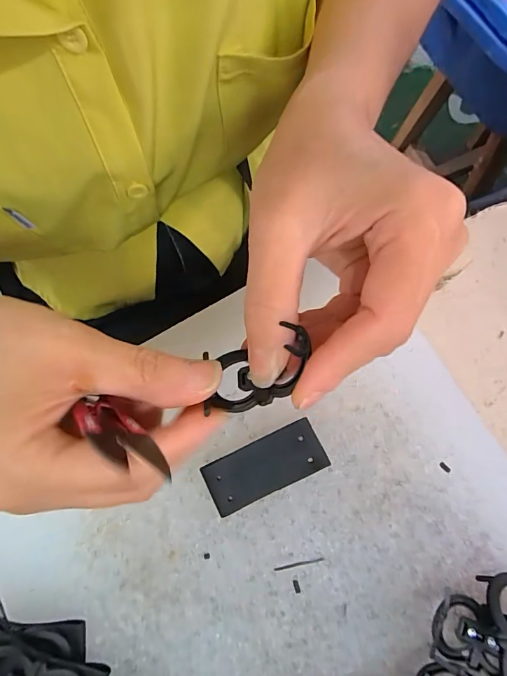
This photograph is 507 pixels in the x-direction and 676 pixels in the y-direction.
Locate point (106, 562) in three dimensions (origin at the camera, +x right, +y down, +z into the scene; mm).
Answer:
(-74, 113, 197)

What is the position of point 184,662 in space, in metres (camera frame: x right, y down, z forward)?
(-0.033, 0.153, 0.183)

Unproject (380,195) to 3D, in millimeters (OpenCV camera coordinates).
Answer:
(40, -44, 128)

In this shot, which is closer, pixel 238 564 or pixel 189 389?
pixel 189 389

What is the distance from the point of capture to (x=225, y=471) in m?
0.198

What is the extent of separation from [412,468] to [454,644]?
3.01 inches

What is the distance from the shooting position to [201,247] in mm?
337

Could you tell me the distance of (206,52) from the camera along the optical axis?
20.3cm

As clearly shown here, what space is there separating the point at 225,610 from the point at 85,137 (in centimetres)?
24.6

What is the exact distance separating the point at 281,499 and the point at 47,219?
0.212 metres

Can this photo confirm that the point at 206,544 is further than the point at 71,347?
Yes

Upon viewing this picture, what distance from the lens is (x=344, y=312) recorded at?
16.3 cm

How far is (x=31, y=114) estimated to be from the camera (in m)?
0.198

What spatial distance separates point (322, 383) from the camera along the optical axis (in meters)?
0.131

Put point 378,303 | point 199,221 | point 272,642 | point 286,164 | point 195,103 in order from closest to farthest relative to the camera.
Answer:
point 378,303 < point 286,164 < point 272,642 < point 195,103 < point 199,221

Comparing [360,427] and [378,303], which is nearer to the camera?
[378,303]

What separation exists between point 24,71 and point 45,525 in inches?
8.64

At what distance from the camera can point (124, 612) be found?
0.623ft

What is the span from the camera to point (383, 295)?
0.122 metres

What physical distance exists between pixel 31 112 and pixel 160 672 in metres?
0.275

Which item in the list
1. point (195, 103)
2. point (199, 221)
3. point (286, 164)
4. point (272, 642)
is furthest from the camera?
point (199, 221)

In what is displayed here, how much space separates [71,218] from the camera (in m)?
0.249

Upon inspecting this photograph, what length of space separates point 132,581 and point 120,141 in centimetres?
22.5
